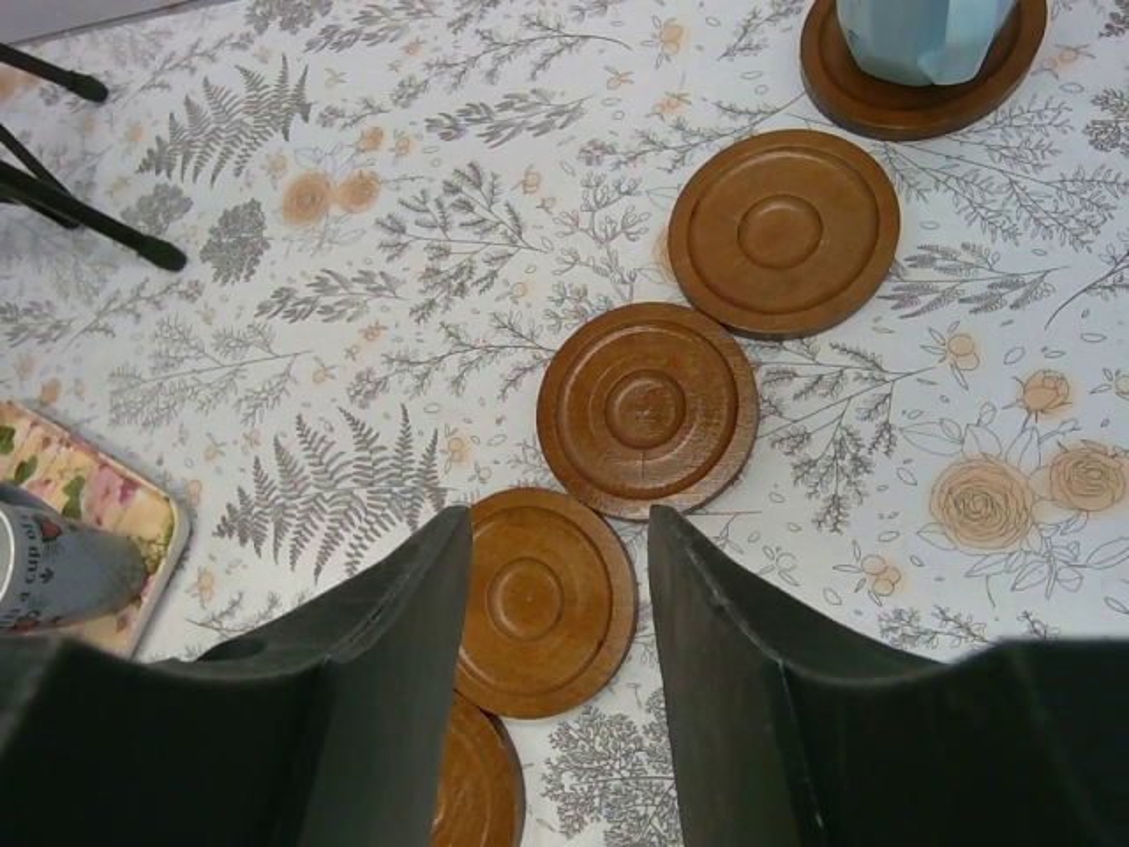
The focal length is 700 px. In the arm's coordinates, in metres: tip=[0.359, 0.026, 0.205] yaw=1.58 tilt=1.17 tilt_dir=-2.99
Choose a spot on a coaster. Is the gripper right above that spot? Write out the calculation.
Coaster: at (785, 224)
Spot straight below the gripper: (691, 577)
Offset right in the image: about 0.056 m
Offset up in the image: about 0.169 m
Image right, in the arm's axes = (cos(yaw), sin(yaw)) = (cos(1.58), sin(1.58)) = (-0.009, 1.000)
Image up, in the arm's axes = (-sin(yaw), cos(yaw)) = (-1.000, -0.009)
Move = offset right * image right + offset up * image up = 0.056 * (-0.009, 1.000) + 0.169 * (-1.000, -0.009) = (-0.170, 0.054) m
New position = tip + move = (0.359, 0.026) + (-0.170, 0.054) = (0.189, 0.080) m
Length of the move = sqrt((-0.170)^2 + 0.054^2) = 0.178 m
Lined up (within 0.02 m)? 0.178 >= 0.02, so no
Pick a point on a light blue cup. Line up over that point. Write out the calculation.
Light blue cup: at (911, 43)
Spot straight below the gripper: (691, 577)
Offset right in the image: about 0.113 m
Offset up in the image: about 0.220 m
Image right, in the arm's axes = (cos(yaw), sin(yaw)) = (cos(1.58), sin(1.58)) = (-0.009, 1.000)
Image up, in the arm's axes = (-sin(yaw), cos(yaw)) = (-1.000, -0.009)
Move = offset right * image right + offset up * image up = 0.113 * (-0.009, 1.000) + 0.220 * (-1.000, -0.009) = (-0.221, 0.111) m
New position = tip + move = (0.359, 0.026) + (-0.221, 0.111) = (0.138, 0.137) m
Length of the move = sqrt((-0.221)^2 + 0.111^2) = 0.247 m
Lined up to begin with (within 0.02 m)? 0.247 >= 0.02, so no
